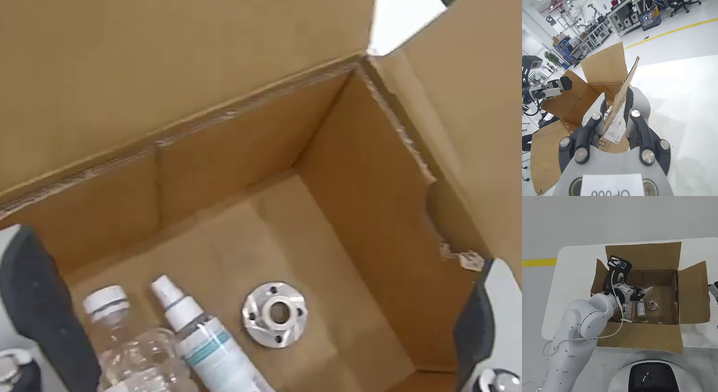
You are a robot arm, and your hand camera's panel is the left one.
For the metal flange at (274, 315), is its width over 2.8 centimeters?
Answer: Yes
